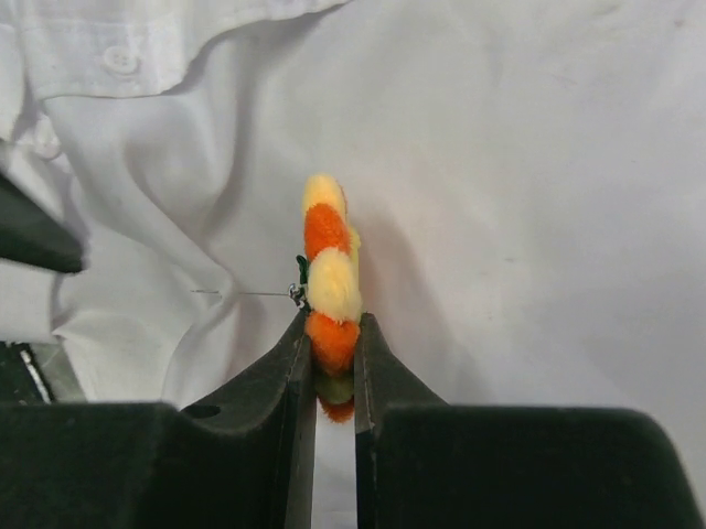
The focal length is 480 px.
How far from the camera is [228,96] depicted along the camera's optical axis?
174mm

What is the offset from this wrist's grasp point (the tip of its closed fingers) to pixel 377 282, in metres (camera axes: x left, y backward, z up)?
(-0.013, -0.026, 0.011)

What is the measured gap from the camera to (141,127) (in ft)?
0.570

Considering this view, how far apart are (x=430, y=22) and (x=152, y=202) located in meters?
0.110

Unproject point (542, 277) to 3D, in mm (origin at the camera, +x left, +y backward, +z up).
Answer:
(-62, -155, -4)

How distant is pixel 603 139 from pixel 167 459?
0.489 feet

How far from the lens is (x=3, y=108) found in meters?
0.209

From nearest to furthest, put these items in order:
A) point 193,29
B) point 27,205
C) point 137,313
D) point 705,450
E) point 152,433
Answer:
point 152,433
point 27,205
point 705,450
point 193,29
point 137,313

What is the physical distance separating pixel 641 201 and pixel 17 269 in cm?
24.6

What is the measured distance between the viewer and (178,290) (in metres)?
0.183

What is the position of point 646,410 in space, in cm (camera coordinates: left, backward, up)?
(-9.3, -14.9, -4.6)

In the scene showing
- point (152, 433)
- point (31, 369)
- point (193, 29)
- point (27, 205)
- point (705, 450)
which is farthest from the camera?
point (31, 369)

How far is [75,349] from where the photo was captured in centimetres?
22.1

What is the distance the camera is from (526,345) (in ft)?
0.525

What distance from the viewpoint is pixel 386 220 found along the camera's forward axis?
170mm

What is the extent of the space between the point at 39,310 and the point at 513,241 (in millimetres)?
203

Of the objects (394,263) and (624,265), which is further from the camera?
(394,263)

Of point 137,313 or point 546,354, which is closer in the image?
point 546,354

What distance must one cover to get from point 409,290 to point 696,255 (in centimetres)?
8.8

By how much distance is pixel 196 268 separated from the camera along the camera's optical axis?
0.540 feet

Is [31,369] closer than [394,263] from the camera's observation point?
No

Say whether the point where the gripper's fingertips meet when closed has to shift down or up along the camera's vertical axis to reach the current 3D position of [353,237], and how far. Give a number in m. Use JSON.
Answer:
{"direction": "up", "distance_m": 0.025}

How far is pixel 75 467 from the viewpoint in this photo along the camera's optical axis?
1.21 inches

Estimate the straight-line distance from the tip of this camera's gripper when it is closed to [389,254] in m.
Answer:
0.036

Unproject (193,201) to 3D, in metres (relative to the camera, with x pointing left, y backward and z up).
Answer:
(0.059, -0.178, 0.024)

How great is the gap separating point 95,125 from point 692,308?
20.3 cm

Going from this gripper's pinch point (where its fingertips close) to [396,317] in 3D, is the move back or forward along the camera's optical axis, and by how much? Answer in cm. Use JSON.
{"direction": "forward", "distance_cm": 2.5}
